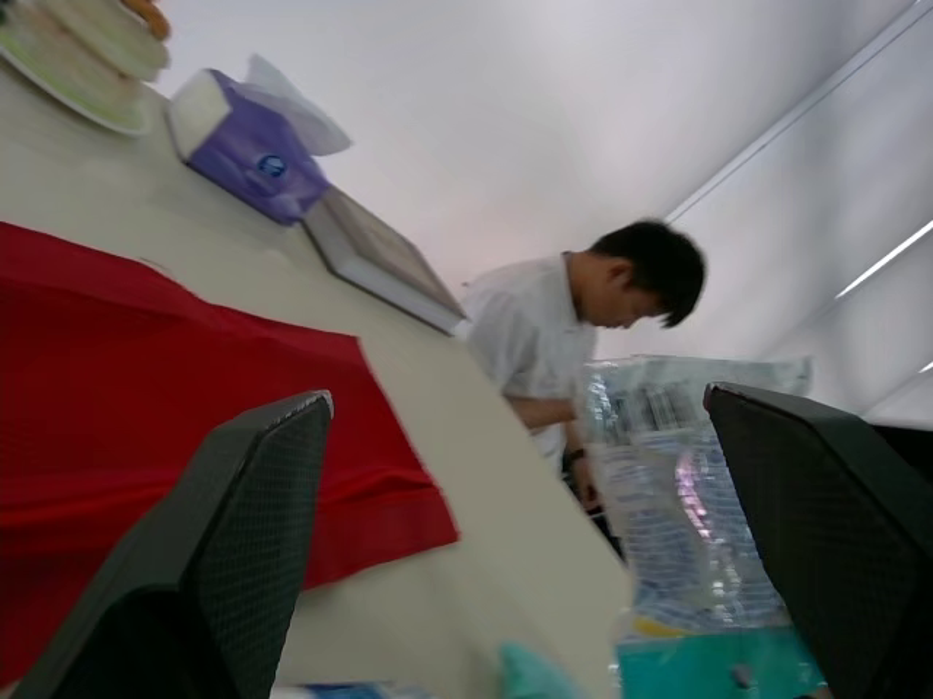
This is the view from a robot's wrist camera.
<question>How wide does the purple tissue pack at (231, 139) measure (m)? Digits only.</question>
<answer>0.081</answer>
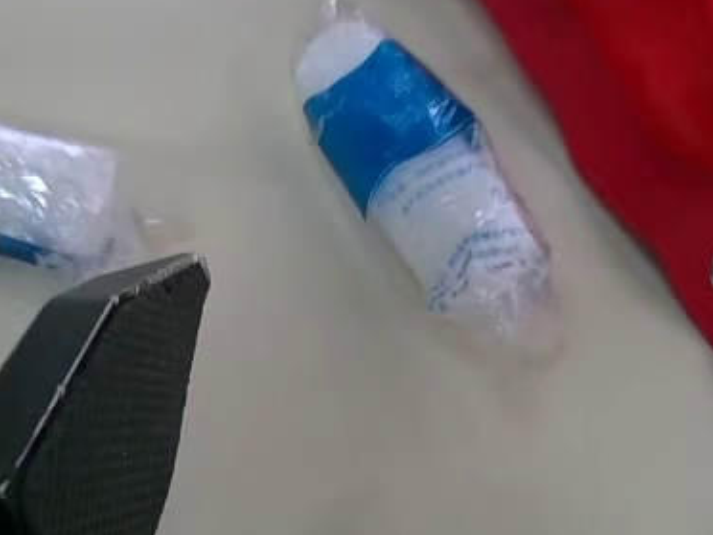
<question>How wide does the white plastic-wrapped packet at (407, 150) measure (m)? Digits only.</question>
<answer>0.035</answer>
